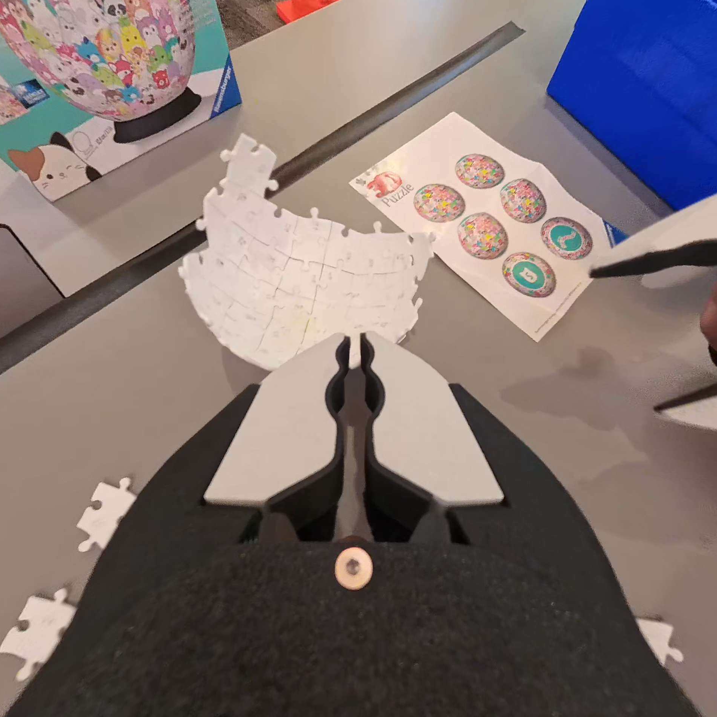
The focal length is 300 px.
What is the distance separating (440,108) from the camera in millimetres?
310

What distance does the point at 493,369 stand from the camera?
0.736ft

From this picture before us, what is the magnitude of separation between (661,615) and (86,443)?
366mm

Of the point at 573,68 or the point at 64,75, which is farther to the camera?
the point at 573,68

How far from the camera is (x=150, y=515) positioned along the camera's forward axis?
0.198 ft

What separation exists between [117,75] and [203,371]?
226mm

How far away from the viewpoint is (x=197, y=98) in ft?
0.872

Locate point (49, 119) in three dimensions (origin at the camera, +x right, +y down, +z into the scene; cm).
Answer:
(-21.6, -16.7, 21.2)

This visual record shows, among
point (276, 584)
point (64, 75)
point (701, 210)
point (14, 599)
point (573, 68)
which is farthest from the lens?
point (573, 68)

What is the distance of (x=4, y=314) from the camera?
0.704ft

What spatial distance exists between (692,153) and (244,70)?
0.419 meters

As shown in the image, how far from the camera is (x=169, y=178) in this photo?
0.261 meters

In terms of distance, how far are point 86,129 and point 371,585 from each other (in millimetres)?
345

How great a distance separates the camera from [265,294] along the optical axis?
0.184 meters

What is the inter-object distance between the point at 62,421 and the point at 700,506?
0.422 m

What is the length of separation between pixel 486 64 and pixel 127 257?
42.1cm

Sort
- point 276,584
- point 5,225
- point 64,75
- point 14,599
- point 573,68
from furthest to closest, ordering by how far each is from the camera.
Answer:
point 573,68
point 5,225
point 64,75
point 14,599
point 276,584

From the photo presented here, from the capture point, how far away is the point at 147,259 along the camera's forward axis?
0.772ft

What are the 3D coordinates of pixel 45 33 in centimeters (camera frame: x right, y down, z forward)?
(-19.1, -19.9, 18.5)

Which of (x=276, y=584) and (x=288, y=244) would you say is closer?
(x=276, y=584)

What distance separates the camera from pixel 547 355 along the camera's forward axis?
230 mm

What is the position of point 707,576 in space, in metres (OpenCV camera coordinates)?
(0.217, 0.136, 0.189)

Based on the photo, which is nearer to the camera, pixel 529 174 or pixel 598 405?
pixel 598 405
